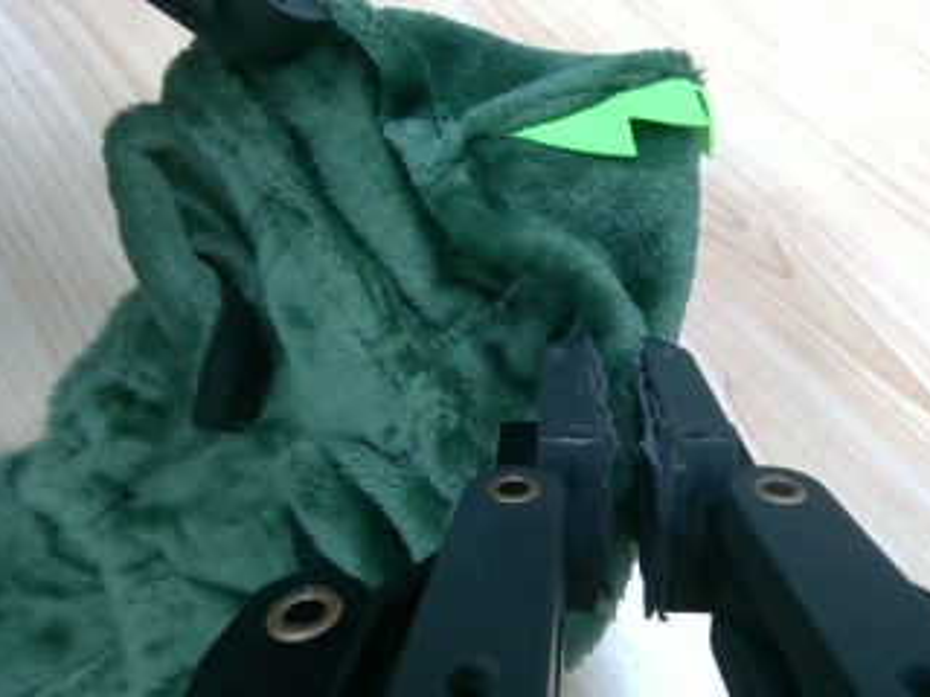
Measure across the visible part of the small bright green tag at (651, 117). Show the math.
True size ≈ 2.8 cm
Edge pixels: (553, 121), (709, 115)
Apparent size = sqrt((709 - 553)^2 + (121 - 115)^2) = 156 px
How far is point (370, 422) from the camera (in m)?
0.126
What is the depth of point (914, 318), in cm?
22.8
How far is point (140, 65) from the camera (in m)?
0.272
